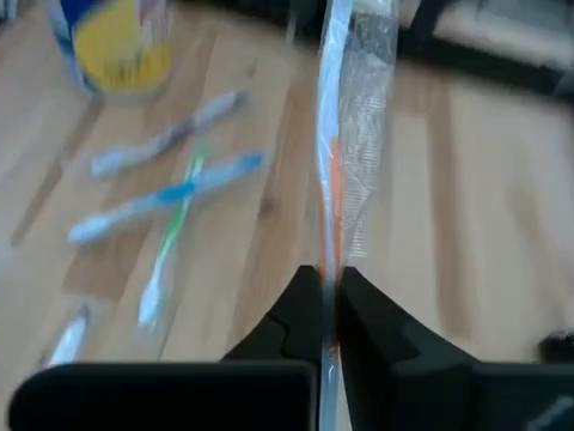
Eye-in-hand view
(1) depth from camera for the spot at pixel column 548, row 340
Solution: Roughly 33.4 centimeters.
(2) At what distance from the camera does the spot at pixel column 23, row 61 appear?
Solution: Maybe 41.1 centimeters.
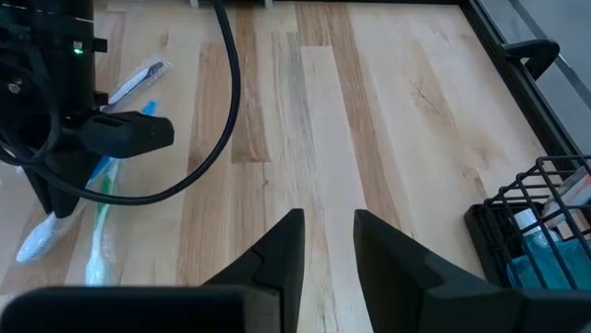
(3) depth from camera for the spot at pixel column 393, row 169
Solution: Roughly 33.9 centimeters.
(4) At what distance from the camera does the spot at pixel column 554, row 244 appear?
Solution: Maybe 21.7 centimeters.
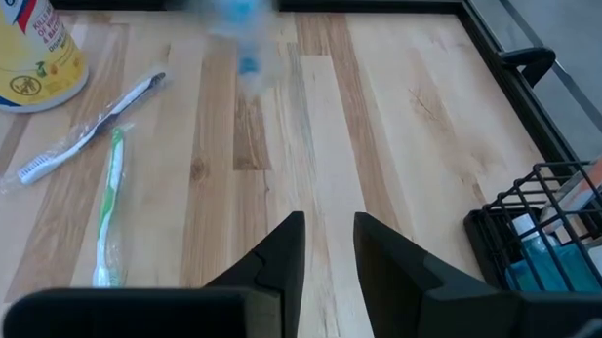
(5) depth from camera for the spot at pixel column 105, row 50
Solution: Roughly 41.6 centimeters.
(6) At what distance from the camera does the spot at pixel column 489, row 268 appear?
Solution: Maybe 28.1 centimeters.
